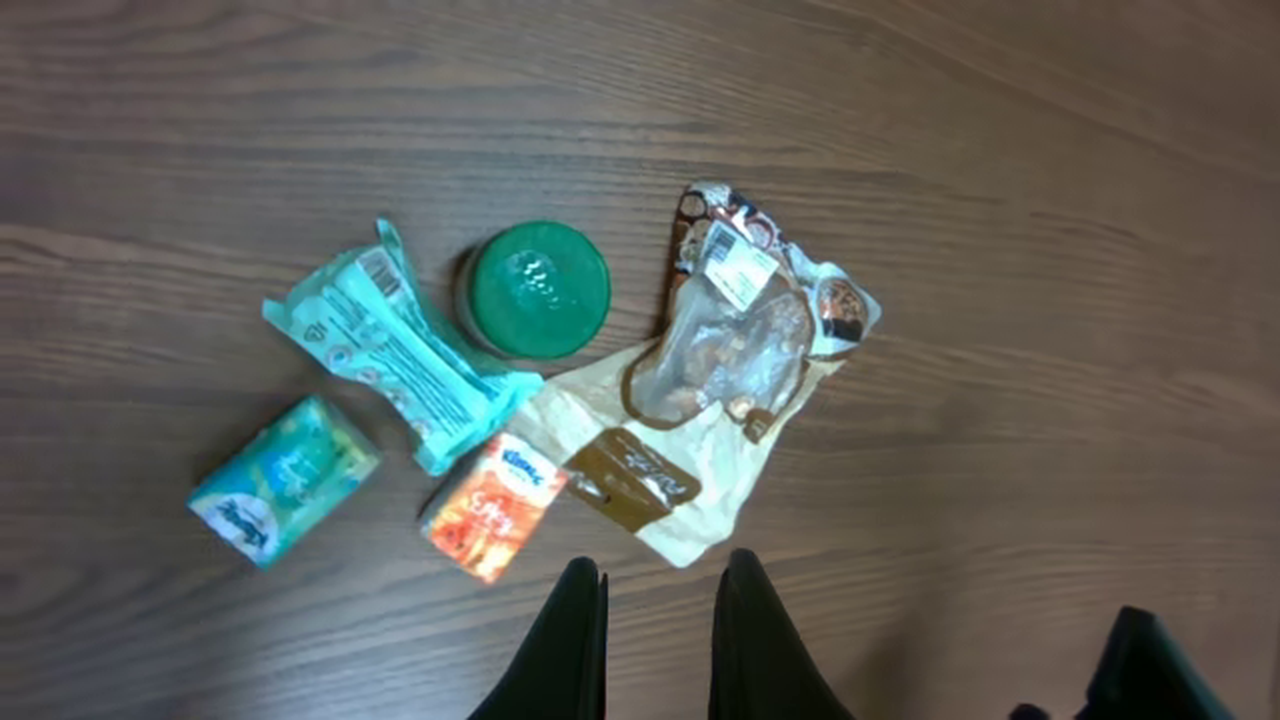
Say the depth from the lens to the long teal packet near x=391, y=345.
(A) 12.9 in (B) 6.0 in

(A) 12.9 in

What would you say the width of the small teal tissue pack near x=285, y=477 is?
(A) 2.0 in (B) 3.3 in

(A) 2.0 in

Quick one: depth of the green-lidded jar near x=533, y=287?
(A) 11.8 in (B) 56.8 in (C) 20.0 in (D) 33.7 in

(A) 11.8 in

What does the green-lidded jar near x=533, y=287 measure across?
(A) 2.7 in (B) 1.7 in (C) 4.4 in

(A) 2.7 in

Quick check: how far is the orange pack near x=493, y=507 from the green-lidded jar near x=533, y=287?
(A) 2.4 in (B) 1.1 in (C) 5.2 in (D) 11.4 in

(C) 5.2 in

